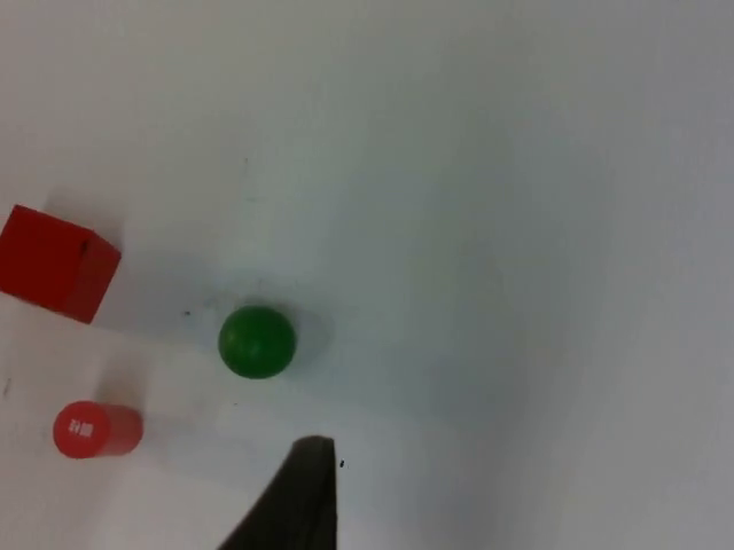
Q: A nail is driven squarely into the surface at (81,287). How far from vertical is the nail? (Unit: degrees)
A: 89
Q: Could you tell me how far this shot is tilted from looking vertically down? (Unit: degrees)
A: 16
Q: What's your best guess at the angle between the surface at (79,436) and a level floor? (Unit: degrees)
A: 1
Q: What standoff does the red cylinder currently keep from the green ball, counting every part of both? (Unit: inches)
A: 2.3
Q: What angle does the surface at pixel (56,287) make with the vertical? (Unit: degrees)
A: 85
